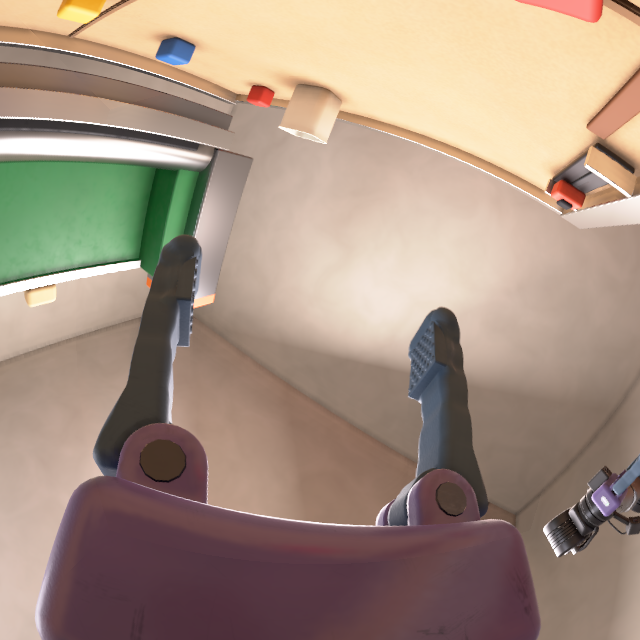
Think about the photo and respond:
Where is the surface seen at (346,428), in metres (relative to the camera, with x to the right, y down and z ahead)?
(0.227, 0.930, 2.550)

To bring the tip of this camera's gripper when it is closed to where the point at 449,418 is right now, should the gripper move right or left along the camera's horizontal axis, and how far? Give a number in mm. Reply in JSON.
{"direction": "right", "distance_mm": 42}

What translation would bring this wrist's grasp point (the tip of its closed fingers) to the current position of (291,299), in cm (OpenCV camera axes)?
(-23.6, -16.1, 245.3)

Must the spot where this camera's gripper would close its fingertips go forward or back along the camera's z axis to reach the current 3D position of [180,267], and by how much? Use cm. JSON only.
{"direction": "back", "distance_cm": 3.3}

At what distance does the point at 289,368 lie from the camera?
2.772m

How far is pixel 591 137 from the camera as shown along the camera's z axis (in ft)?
0.699

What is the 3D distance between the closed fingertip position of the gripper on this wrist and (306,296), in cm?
239.1

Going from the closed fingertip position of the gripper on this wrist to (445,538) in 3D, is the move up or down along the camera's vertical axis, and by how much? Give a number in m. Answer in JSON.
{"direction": "down", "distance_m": 0.048}

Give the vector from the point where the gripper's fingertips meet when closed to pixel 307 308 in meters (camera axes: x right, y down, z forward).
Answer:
(-0.100, -0.084, 2.404)

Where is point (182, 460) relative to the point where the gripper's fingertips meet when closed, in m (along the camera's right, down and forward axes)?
(-0.024, 0.037, -0.084)

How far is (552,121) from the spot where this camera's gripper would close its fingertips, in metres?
0.373

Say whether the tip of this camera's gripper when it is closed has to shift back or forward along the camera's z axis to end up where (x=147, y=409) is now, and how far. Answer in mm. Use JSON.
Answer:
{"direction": "back", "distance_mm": 76}

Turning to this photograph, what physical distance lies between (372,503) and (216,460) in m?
1.116

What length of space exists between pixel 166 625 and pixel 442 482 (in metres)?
0.065

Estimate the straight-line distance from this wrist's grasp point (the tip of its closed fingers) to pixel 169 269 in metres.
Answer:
0.062

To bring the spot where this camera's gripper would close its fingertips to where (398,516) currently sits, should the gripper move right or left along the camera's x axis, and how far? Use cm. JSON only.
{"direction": "right", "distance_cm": 2.2}

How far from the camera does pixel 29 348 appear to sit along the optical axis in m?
1.735

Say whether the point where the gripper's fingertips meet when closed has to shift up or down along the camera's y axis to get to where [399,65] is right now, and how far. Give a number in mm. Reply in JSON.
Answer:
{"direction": "up", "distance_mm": 325}

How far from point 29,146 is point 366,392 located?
2.533 metres

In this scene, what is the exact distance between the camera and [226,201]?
3.871 feet
